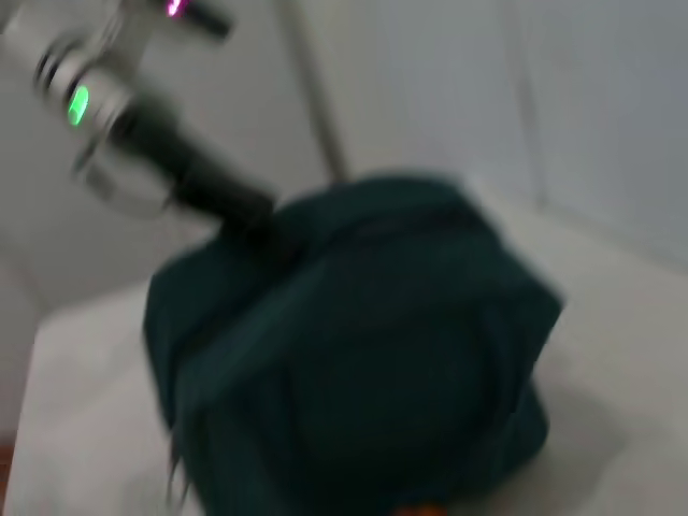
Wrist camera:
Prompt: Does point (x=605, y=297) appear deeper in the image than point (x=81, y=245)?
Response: No.

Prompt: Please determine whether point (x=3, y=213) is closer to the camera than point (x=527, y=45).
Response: No.

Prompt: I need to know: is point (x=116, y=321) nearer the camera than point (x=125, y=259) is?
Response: Yes.

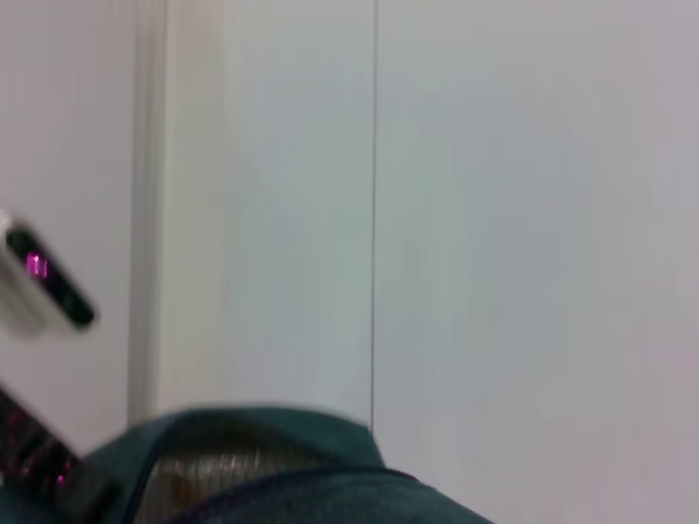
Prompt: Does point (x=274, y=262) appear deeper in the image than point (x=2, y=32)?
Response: No.

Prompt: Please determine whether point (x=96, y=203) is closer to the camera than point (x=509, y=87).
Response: No.

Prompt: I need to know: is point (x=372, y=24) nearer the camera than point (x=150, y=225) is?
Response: Yes.

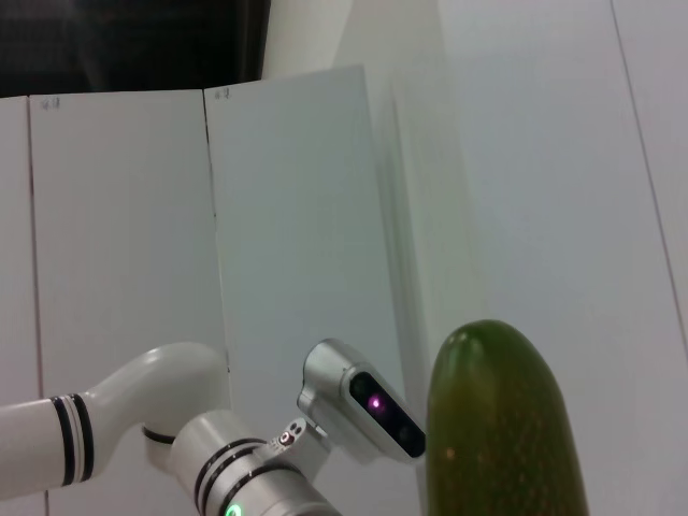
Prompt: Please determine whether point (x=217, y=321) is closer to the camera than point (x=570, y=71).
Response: No.

